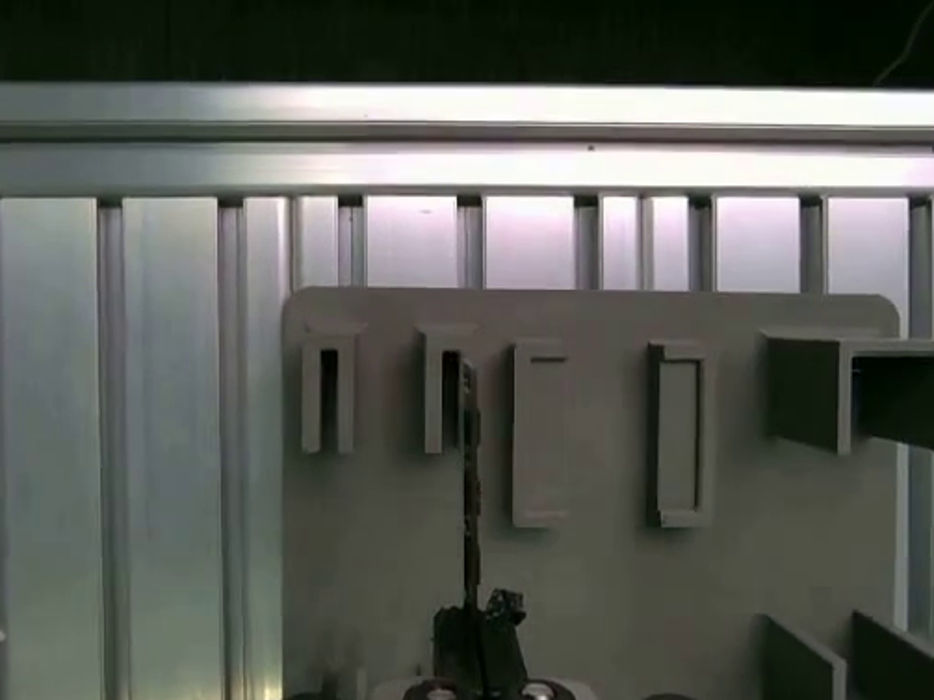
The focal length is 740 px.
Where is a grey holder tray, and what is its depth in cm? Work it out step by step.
Location: (689, 476)
Edges: (285, 521), (894, 530)
Apparent span = √((894 − 285)² + (530 − 521)²) = 609 px
Real span ≈ 20.6 cm
Distance from the camera = focal length × real span / apparent span = 740 × 20.6 / 609 = 25.0 cm
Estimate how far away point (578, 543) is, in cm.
24.3
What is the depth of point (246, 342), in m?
0.242
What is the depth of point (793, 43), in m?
1.095
